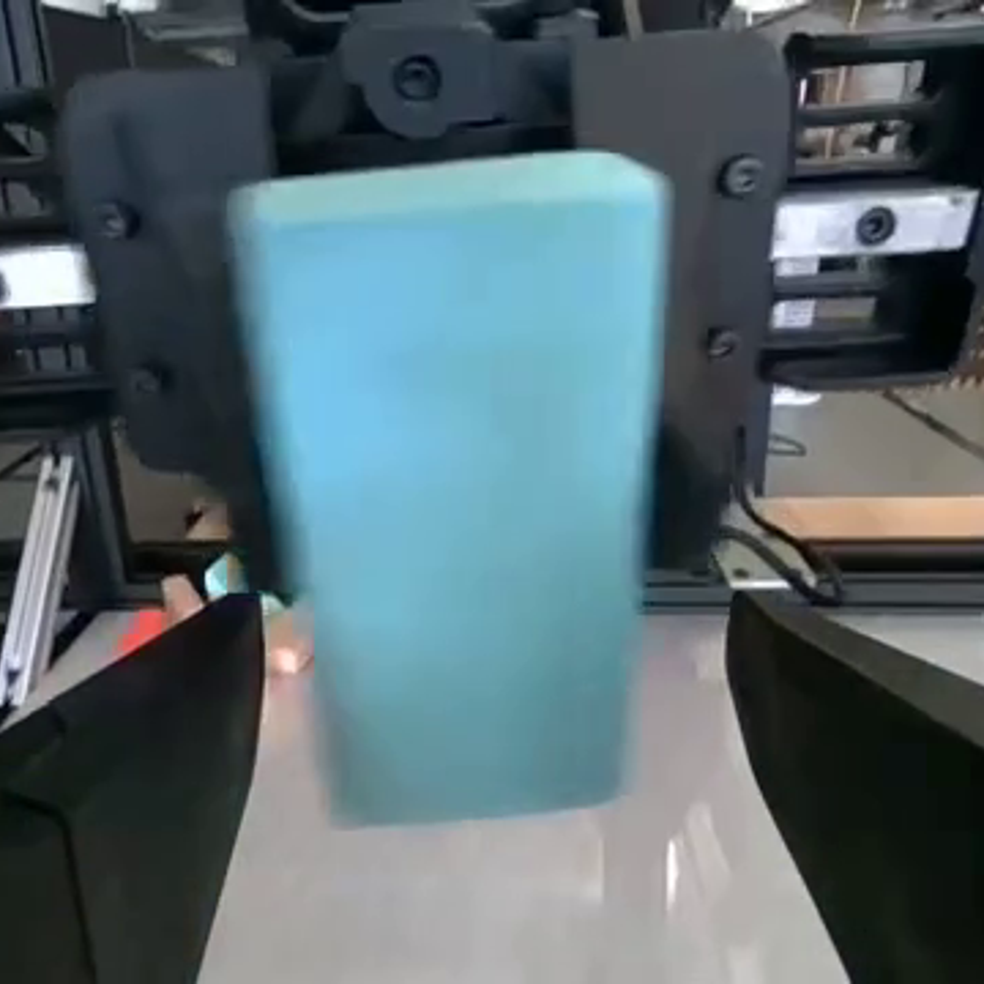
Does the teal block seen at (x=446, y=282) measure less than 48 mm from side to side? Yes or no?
yes
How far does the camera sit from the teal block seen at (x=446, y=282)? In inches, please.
2.5 in
